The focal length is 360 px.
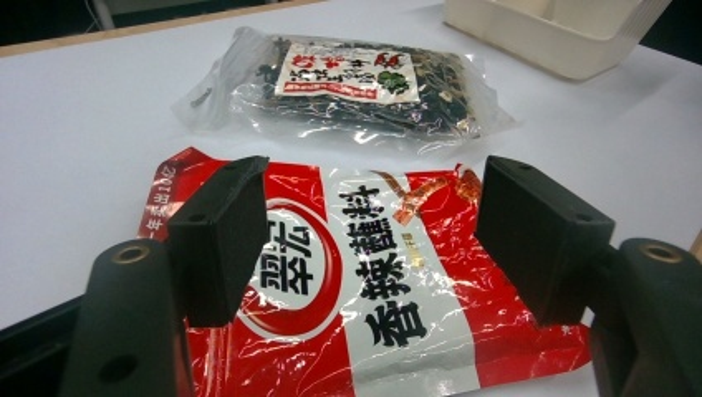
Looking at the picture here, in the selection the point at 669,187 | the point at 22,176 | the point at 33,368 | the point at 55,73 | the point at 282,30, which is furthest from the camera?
the point at 282,30

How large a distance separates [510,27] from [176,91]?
37.8cm

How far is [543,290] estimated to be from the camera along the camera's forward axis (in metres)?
0.08

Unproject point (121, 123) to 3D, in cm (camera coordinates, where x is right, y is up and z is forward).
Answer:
(-17.8, 5.9, 27.9)

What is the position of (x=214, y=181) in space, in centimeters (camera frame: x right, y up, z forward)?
(-3.5, 0.4, 9.4)

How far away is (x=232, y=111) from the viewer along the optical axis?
0.28 metres

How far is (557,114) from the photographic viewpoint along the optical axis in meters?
0.35

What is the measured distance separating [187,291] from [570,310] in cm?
8.6

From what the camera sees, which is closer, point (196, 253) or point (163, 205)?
point (196, 253)

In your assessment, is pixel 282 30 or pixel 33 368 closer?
pixel 33 368

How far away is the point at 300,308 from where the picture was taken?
176mm

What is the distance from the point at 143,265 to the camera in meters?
0.07

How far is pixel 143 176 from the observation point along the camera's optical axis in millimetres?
241

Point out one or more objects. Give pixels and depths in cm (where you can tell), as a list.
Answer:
- white tray (547, 32): 39.4 cm
- clear bag (348, 88)
- red packet (373, 290): 18.6 cm

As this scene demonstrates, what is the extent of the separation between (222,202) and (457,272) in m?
0.14

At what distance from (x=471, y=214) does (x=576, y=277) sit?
0.475ft

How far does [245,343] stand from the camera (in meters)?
0.16

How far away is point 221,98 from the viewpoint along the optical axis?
29.7cm
